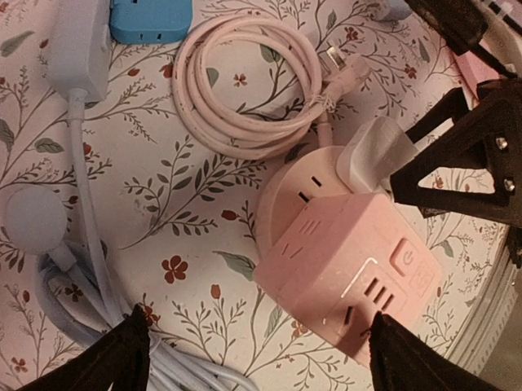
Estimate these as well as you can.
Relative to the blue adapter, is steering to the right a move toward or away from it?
away from

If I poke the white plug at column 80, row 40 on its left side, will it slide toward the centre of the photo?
yes

